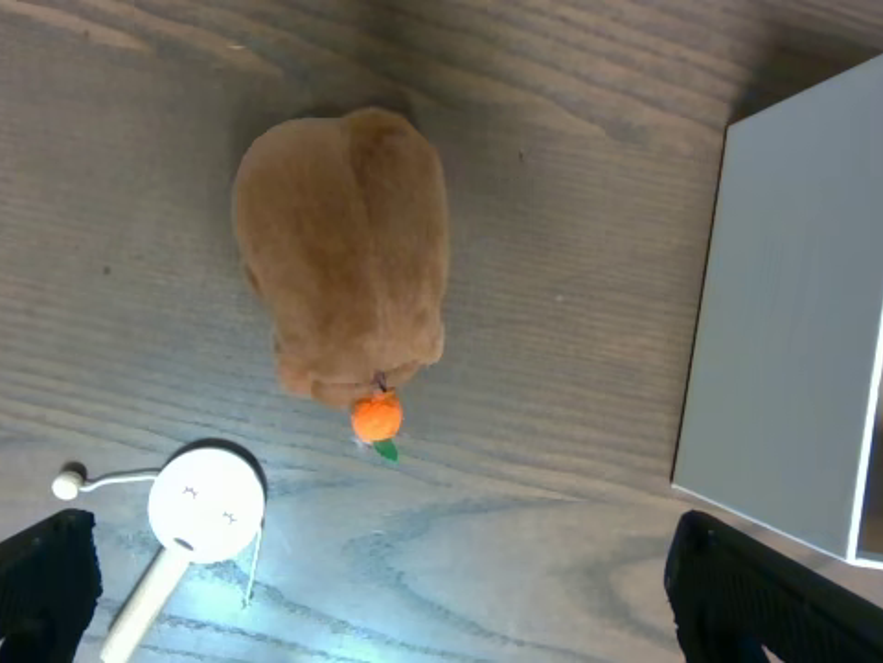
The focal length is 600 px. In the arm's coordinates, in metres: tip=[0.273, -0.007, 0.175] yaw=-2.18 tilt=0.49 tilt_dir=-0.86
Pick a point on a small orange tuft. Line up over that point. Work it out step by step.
Small orange tuft: at (376, 413)
Going straight down, the gripper lands at: (318, 410)
Error right in the picture ≈ 0.020 m
Error up in the picture ≈ 0.004 m
Picture right, in the arm's axes = (cos(yaw), sin(yaw)) = (cos(-2.18), sin(-2.18)) = (-0.572, -0.820)
Picture up, in the arm's axes = (-sin(yaw), cos(yaw)) = (0.820, -0.572)
Move = error right × picture right + error up × picture up = 0.020 × (-0.572, -0.820) + 0.004 × (0.820, -0.572) = (-0.008, -0.019) m
New position = tip + move = (0.273, -0.007) + (-0.008, -0.019) = (0.265, -0.026) m
Distance to move = √((-0.008)² + (-0.019)²) = 0.021 m
Already lined up (within 0.02 m)? 0.021 ≥ 0.02, so no
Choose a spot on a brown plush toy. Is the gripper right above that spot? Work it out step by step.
Brown plush toy: at (339, 181)
Going straight down, the gripper lands at: (318, 410)
Error right in the picture ≈ 0.002 m
Error up in the picture ≈ 0.085 m
Picture right, in the arm's axes = (cos(yaw), sin(yaw)) = (cos(-2.18), sin(-2.18)) = (-0.572, -0.820)
Picture up, in the arm's axes = (-sin(yaw), cos(yaw)) = (0.820, -0.572)
Move = error right × picture right + error up × picture up = 0.002 × (-0.572, -0.820) + 0.085 × (0.820, -0.572) = (0.069, -0.050) m
New position = tip + move = (0.273, -0.007) + (0.069, -0.050) = (0.342, -0.057) m
Distance to move = √(0.069² + (-0.050)²) = 0.085 m
Lined up (within 0.02 m)? 0.085 ≥ 0.02, so no
